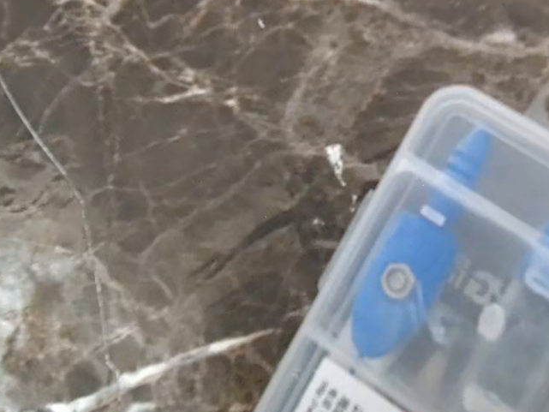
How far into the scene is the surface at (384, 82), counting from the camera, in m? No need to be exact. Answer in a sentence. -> The camera is separated from the surface at (384, 82) by 0.11 metres.
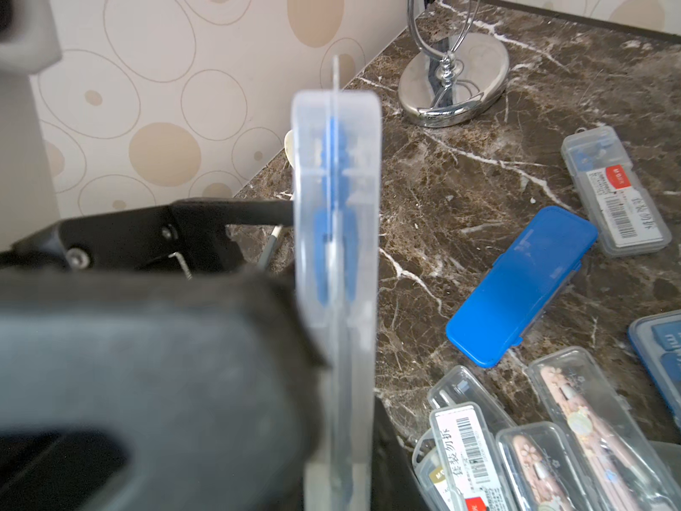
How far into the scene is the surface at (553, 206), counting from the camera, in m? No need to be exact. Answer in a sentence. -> The camera is separated from the surface at (553, 206) by 0.28 metres.
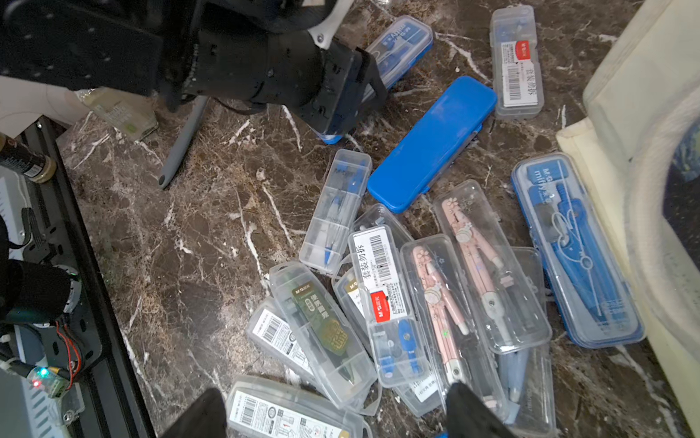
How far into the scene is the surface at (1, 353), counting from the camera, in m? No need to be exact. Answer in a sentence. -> The camera is separated from the surface at (1, 353) by 0.32 metres.
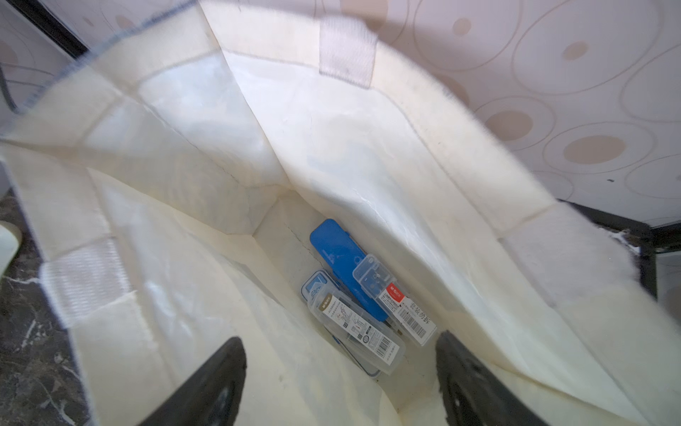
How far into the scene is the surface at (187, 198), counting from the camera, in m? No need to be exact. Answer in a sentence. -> The camera is separated from the surface at (187, 198) by 0.26 metres.
